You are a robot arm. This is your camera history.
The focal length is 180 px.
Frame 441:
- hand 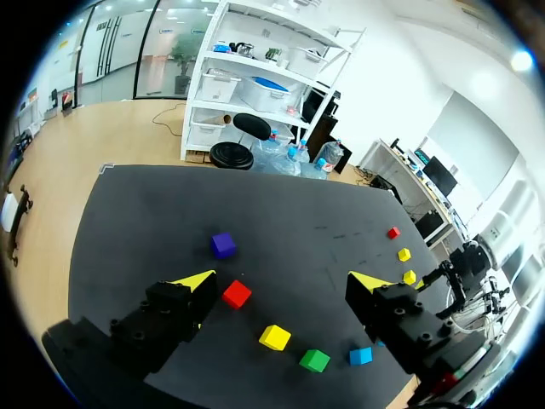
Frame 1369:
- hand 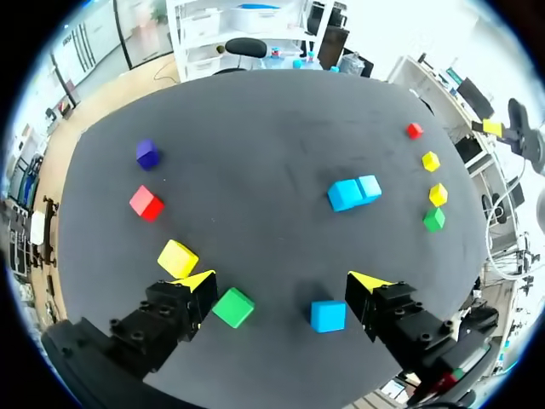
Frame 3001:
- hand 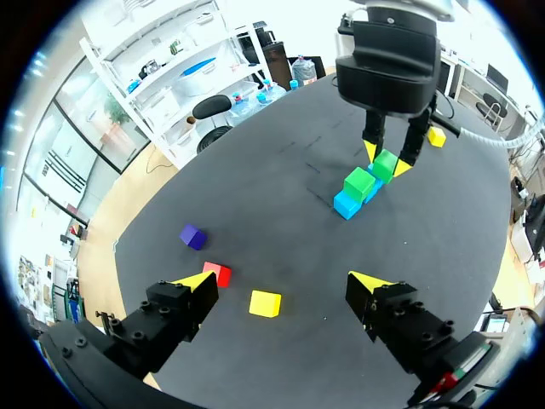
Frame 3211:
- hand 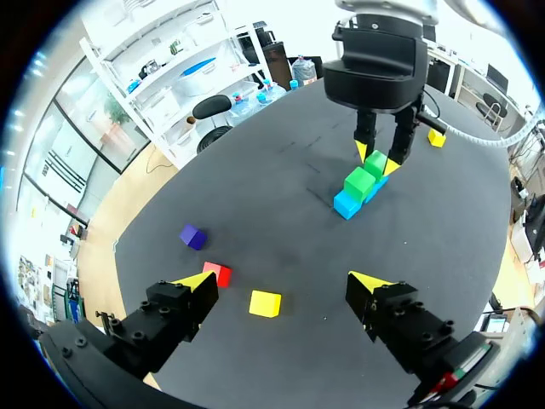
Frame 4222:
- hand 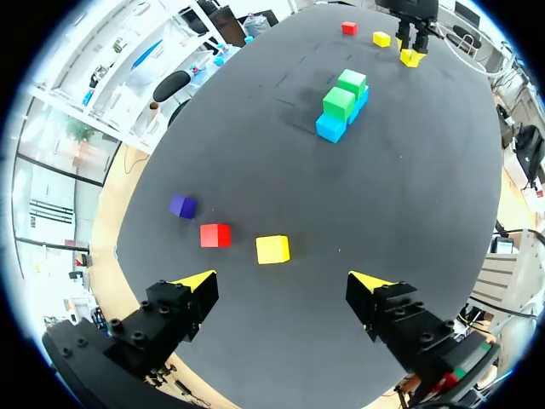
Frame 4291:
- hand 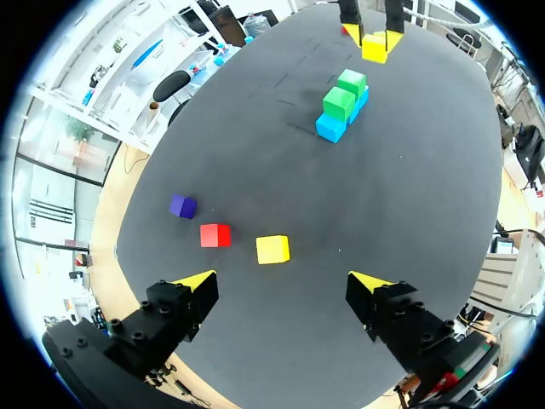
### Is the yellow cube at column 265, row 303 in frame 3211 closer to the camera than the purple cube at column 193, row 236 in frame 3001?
Yes

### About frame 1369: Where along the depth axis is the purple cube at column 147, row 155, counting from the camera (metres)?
~0.191 m

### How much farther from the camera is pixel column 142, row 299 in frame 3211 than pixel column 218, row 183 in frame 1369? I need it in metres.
0.039 m

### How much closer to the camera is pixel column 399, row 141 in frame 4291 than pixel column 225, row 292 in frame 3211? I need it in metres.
0.039 m

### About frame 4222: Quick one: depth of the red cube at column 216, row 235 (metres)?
~0.216 m

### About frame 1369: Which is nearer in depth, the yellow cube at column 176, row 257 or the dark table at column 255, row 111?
The yellow cube

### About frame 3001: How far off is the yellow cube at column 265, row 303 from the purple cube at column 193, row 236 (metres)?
~0.156 m

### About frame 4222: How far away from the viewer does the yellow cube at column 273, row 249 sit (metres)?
~0.193 m

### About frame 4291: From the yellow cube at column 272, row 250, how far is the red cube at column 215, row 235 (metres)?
~0.078 m

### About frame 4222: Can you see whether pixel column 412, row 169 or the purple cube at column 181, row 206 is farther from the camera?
The purple cube at column 181, row 206

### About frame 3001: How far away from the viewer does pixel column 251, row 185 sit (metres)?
~0.318 m

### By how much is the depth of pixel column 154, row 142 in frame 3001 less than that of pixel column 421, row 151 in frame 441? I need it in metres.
1.310 m

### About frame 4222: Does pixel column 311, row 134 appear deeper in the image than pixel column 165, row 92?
No

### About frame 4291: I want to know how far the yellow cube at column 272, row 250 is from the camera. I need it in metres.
~0.192 m

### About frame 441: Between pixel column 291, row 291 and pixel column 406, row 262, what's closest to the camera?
Pixel column 291, row 291

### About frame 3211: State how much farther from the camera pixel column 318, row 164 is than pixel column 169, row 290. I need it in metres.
~0.242 m

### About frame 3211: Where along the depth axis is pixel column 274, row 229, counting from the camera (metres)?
~0.268 m

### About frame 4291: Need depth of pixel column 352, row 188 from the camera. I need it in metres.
~0.209 m

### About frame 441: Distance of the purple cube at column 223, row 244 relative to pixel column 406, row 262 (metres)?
~0.578 m

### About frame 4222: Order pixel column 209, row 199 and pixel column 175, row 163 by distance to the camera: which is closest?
Pixel column 209, row 199

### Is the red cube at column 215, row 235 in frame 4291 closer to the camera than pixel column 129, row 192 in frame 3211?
Yes

